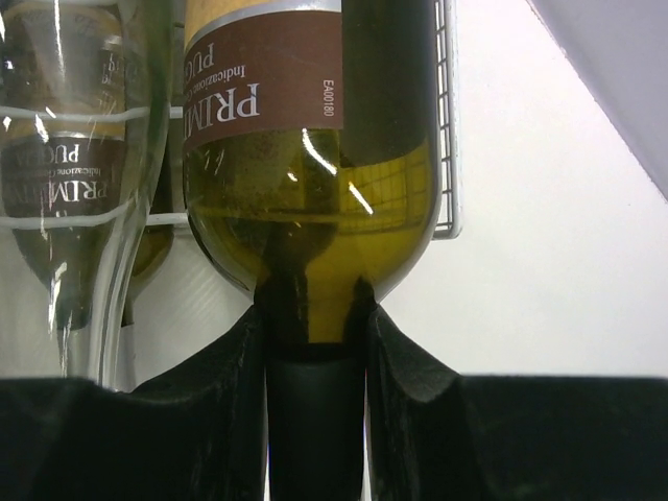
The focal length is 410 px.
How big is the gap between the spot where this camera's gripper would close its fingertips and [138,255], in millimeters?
95

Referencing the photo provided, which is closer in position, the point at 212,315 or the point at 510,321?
the point at 212,315

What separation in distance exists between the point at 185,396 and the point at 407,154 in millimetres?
77

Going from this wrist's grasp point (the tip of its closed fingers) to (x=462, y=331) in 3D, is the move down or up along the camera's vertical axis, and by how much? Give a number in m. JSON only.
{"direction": "down", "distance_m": 0.044}

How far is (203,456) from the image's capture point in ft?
0.211

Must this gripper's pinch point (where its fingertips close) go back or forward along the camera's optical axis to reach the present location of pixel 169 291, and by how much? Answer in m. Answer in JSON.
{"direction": "forward", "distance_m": 0.100}

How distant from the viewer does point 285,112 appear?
98 millimetres

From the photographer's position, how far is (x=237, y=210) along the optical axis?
0.105m

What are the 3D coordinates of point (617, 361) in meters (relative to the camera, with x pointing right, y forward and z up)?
(0.282, 0.407, -0.110)

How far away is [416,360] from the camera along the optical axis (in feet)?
0.293

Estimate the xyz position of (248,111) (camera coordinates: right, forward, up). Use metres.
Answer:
(-0.021, 0.099, 0.034)

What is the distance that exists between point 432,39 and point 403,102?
0.026 m

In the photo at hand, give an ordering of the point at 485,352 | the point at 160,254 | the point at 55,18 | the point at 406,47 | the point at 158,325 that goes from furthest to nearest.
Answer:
1. the point at 485,352
2. the point at 158,325
3. the point at 160,254
4. the point at 55,18
5. the point at 406,47

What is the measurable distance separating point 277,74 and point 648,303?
48.6cm

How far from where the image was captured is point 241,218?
0.105 m

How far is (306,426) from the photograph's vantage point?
11.1cm

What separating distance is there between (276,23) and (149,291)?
0.194 m

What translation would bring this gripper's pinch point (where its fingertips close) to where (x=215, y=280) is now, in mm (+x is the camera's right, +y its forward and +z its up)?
(-71, 111, 2)

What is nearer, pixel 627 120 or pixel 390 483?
pixel 390 483

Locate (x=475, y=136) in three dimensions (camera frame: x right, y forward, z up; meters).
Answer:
(0.116, 0.340, 0.097)

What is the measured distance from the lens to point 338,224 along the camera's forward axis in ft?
0.334

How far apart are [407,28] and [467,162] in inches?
9.77

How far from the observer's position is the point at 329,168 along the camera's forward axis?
0.099m

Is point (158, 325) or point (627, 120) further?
point (627, 120)

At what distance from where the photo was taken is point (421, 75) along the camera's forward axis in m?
0.109

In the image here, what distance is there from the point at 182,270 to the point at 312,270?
171 millimetres

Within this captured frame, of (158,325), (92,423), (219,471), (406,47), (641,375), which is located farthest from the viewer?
(641,375)
